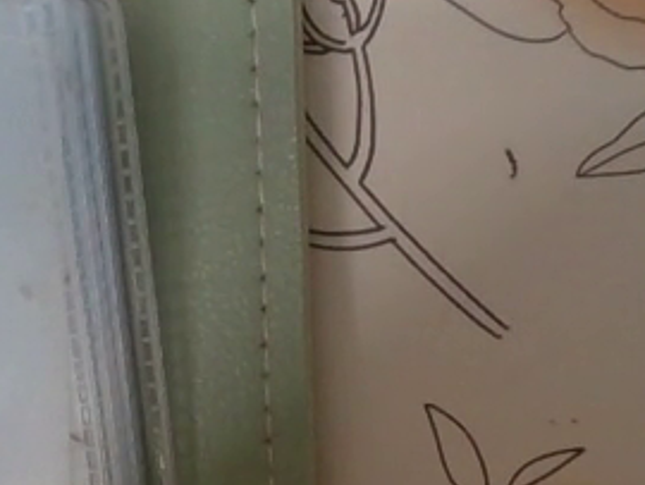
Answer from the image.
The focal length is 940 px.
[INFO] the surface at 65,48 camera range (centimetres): 8
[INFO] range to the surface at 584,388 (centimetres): 8
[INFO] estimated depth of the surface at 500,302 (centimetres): 8
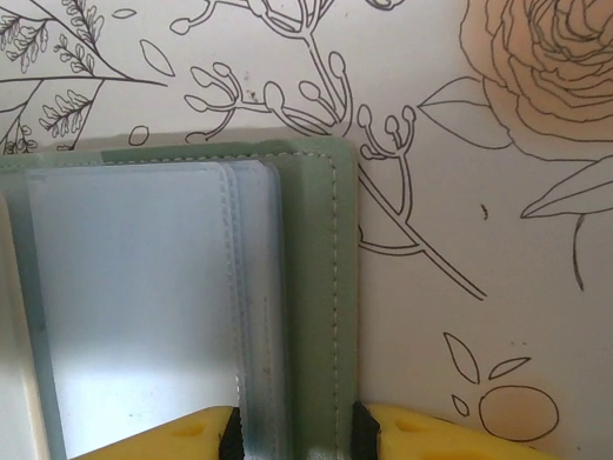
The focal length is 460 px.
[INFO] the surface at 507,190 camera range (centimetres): 8
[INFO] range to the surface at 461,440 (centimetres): 7
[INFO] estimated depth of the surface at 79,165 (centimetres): 11
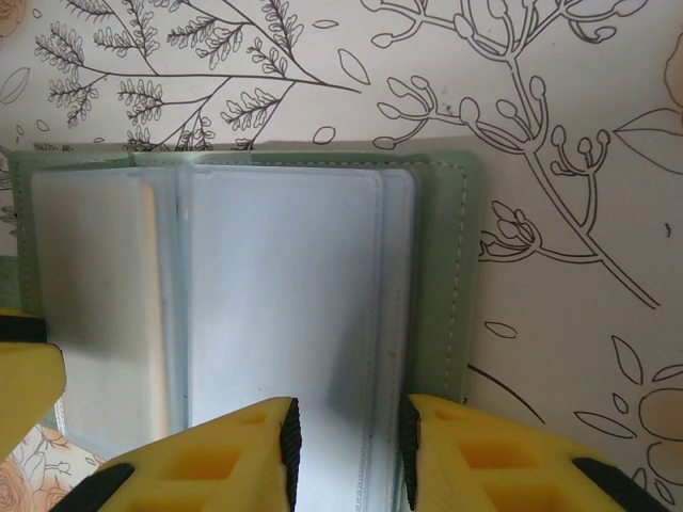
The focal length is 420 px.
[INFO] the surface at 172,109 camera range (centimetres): 12
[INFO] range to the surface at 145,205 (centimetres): 12
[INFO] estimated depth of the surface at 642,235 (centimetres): 8
